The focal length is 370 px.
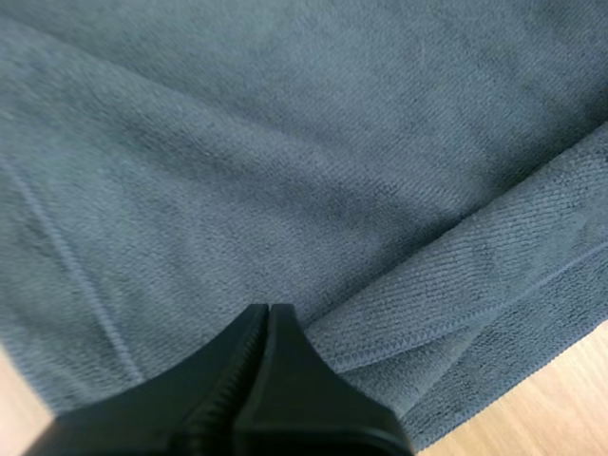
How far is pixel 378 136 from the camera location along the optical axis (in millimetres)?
167

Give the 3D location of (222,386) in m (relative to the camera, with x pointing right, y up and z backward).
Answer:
(-0.016, -0.030, -0.067)

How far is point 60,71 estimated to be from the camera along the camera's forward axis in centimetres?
15.0

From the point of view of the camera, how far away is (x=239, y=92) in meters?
0.16

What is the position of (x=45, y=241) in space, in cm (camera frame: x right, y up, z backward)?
(-10.7, -0.8, -14.9)

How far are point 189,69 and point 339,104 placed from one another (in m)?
0.07

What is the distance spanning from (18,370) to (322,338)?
0.12 m

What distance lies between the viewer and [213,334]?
157 mm

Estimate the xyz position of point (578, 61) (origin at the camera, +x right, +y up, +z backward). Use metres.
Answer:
(0.134, 0.081, -0.183)

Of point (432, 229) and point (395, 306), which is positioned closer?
point (395, 306)

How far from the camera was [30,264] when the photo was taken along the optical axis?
0.15m

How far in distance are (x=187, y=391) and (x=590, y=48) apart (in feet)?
0.77

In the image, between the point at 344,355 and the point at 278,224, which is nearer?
the point at 344,355

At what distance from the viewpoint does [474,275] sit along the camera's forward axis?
0.15 m

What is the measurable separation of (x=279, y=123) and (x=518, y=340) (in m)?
0.15

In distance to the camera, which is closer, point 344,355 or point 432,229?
point 344,355

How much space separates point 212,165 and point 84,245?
62 mm

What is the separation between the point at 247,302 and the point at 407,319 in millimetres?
66

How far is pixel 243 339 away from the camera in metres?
0.09

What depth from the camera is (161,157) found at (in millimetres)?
156

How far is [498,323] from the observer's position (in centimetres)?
17.7
